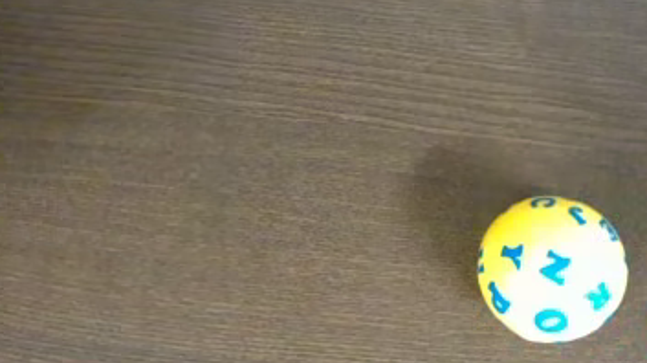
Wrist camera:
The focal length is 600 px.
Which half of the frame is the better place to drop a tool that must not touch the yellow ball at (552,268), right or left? left
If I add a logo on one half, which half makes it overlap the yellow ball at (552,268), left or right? right
